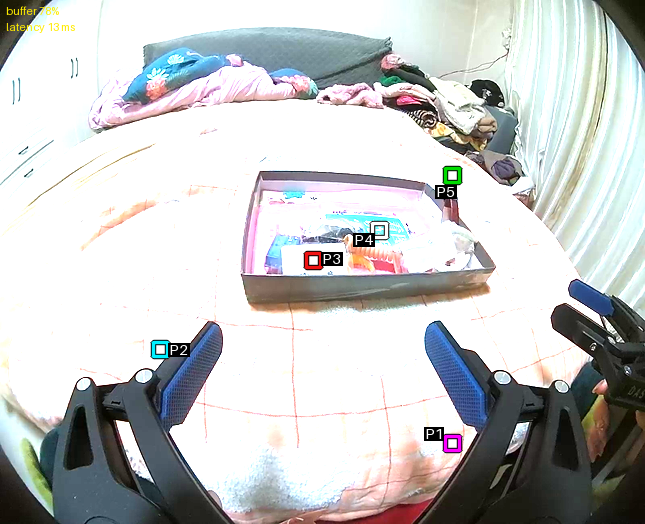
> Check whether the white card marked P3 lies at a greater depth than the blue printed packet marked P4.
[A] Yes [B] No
B
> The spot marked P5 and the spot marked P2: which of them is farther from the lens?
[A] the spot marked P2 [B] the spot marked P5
B
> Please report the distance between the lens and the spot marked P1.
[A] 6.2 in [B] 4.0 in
A
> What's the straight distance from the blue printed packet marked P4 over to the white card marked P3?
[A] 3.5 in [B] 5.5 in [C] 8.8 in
B
